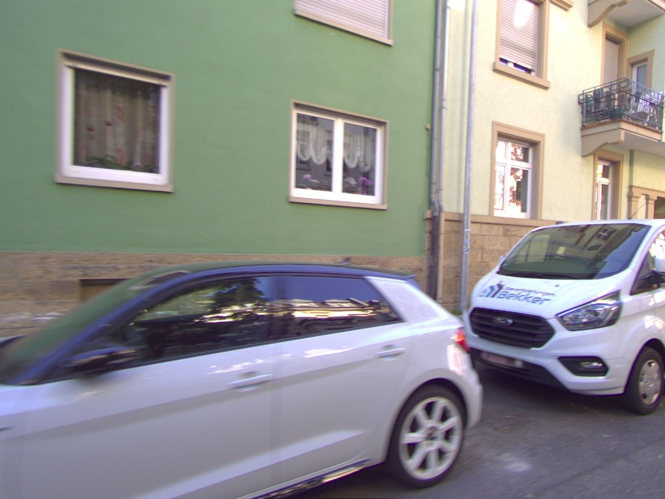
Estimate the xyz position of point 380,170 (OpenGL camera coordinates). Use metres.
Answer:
(0.93, 1.45, -7.84)

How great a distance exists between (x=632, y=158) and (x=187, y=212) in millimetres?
12533

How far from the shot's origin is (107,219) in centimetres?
573

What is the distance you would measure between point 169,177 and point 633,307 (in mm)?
5939

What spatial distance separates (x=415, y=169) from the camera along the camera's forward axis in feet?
26.5

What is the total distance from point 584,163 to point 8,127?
39.6 ft

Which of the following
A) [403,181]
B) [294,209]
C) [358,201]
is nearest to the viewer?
[294,209]

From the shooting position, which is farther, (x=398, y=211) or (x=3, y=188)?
(x=398, y=211)

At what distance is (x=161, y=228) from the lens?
6061 millimetres

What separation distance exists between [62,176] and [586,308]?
6288 mm

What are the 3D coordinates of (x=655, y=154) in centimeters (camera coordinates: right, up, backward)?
(1016, 288, -1234)

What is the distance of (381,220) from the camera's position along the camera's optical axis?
777 cm

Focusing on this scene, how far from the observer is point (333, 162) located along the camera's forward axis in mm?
7439

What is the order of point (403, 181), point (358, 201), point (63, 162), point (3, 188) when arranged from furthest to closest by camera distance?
point (403, 181) → point (358, 201) → point (63, 162) → point (3, 188)

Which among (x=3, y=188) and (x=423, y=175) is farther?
(x=423, y=175)

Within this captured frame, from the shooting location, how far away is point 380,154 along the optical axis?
7846mm

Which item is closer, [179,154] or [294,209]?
[179,154]

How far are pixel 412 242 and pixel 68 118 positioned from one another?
5.90 metres

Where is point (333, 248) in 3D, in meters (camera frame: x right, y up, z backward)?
(0.02, 0.02, -7.31)

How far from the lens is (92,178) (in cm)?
561

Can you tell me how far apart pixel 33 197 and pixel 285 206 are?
333 cm

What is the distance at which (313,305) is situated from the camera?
376cm

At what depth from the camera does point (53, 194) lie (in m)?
5.46
